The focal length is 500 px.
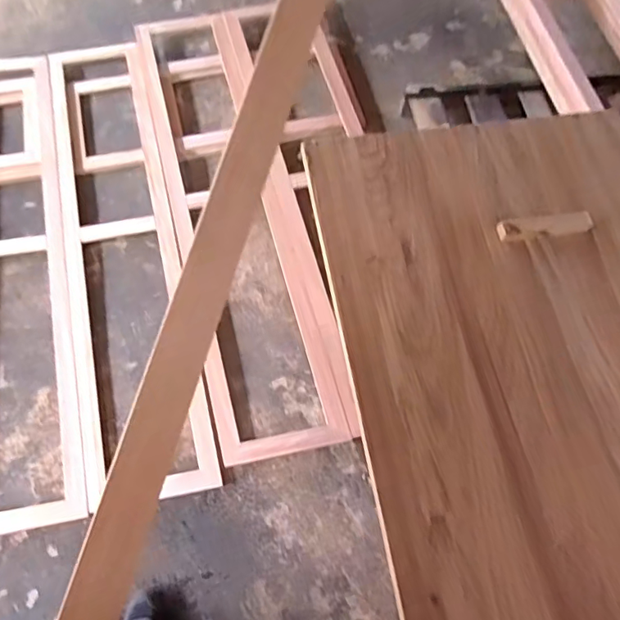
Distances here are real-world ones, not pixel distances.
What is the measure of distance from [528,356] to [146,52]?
205.0 centimetres

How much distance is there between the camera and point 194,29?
92.92 inches

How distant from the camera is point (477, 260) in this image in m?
0.74

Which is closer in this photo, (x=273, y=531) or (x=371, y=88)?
(x=273, y=531)

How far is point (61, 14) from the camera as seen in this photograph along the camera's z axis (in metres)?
2.29

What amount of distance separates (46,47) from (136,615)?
2337 millimetres

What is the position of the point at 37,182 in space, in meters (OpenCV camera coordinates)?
(-1.030, -0.473, 1.826)

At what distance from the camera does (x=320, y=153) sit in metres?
0.81

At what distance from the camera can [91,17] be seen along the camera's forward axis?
2315 millimetres

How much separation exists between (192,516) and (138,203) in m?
1.20

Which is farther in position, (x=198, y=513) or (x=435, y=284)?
(x=198, y=513)

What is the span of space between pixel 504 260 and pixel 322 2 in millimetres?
409

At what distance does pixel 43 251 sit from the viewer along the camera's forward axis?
5.576 feet

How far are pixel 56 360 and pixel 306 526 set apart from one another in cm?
92.7

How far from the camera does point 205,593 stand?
3.947 ft

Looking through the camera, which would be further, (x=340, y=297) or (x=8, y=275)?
(x=8, y=275)

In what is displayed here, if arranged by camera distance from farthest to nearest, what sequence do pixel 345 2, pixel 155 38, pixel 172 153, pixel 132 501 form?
pixel 345 2 > pixel 155 38 > pixel 172 153 > pixel 132 501

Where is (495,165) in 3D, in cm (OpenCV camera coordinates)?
(26.7, -20.6, 83.4)

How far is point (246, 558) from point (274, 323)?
73.9cm

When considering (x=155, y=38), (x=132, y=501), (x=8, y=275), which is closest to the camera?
(x=132, y=501)

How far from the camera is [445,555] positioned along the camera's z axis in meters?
0.53

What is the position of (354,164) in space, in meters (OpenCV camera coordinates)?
(0.058, -0.210, 0.804)

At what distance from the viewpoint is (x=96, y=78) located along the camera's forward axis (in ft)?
6.87
